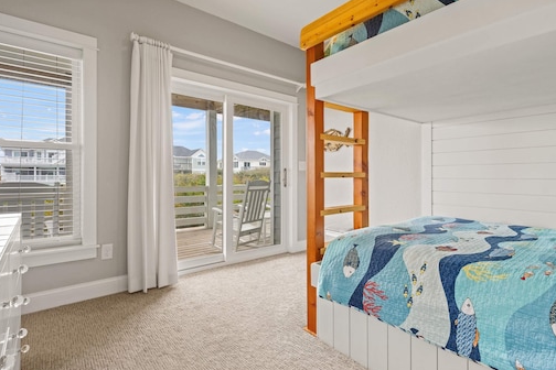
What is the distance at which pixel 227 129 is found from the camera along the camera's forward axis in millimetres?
3462

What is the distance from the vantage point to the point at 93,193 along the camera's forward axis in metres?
2.55

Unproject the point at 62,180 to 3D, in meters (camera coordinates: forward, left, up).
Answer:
(2.49, 1.63, 0.04)

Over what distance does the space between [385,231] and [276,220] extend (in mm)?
2343

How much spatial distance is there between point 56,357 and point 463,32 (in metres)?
2.37

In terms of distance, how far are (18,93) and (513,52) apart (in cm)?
291

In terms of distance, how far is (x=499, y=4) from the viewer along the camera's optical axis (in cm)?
108

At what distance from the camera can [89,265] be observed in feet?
8.42

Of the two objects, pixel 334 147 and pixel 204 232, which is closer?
pixel 334 147

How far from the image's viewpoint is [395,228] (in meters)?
1.87

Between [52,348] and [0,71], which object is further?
[0,71]

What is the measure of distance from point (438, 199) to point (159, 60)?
265 cm

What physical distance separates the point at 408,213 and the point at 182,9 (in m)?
2.93

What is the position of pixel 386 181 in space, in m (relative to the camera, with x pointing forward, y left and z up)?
(3.48, -1.17, 0.04)

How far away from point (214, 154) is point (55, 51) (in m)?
1.55

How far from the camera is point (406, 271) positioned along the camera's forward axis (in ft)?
4.43

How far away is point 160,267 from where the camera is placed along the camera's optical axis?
2.75m

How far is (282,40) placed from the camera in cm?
382

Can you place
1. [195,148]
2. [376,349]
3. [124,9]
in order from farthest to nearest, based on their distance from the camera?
[195,148] → [124,9] → [376,349]

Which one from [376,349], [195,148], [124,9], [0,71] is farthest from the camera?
[195,148]

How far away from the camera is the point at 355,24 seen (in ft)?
5.28

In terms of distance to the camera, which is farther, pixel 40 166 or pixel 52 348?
pixel 40 166

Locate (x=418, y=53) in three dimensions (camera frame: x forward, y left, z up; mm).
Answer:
(1322, -579, 543)
